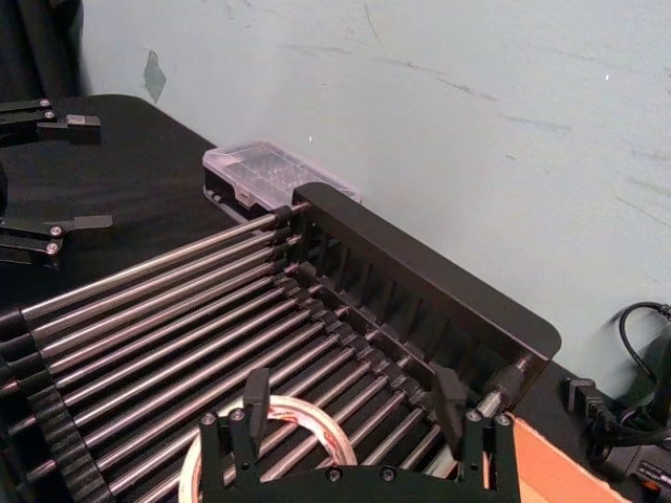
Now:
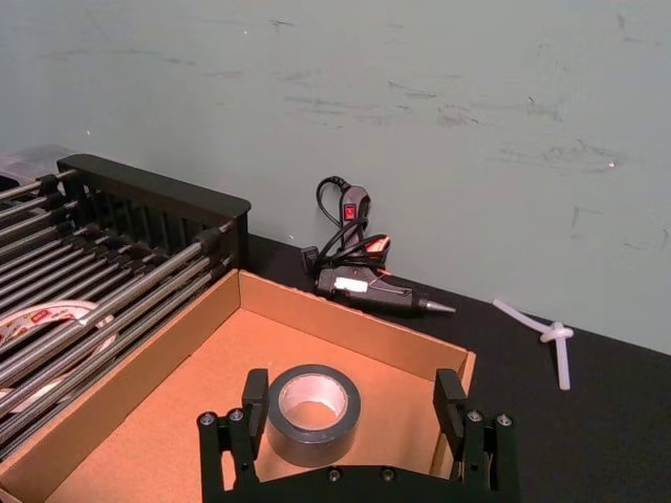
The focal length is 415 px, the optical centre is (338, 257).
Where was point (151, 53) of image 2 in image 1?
[432, 73]
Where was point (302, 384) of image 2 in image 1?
out of view
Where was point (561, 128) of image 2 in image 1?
out of view
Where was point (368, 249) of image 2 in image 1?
out of view
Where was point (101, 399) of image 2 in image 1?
out of view
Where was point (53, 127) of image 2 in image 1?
[272, 123]
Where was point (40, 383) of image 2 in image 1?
out of view
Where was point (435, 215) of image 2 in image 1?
out of view
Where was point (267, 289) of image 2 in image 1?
[552, 460]
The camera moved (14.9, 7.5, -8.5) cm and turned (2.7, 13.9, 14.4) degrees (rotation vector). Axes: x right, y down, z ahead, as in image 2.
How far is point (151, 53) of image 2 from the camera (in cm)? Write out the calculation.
Match in image 1: (432, 73)
Lens distortion: small
Corrected for the turn = (432, 73) rotated by (-2.7, -13.9, -14.4) degrees = (285, 93)
Shift in x = 285 - 151 = 134 px
Pixels from centre = 285 - 338 = -53 px
Depth = (focal length × move right - pixels from centre × move ahead) / shift = (415 × 14.9 - (-53) × (-8.5)) / 134 = (6183.5 - 450.5) / 134 = 5733 / 134 = 42.8 cm
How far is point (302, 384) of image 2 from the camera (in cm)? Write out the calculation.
Match in image 1: out of view, so can't triangulate
Estimated depth ≈ 27.5 cm
